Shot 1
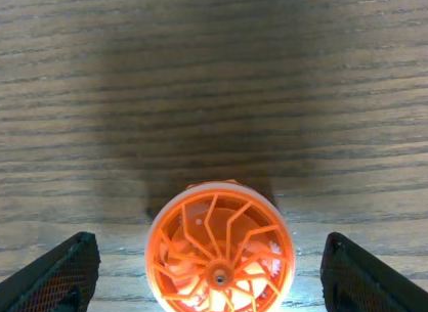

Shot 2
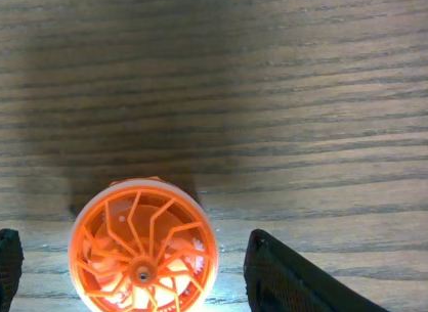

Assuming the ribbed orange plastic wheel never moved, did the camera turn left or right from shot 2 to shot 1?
left
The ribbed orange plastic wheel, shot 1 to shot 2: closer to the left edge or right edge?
left edge
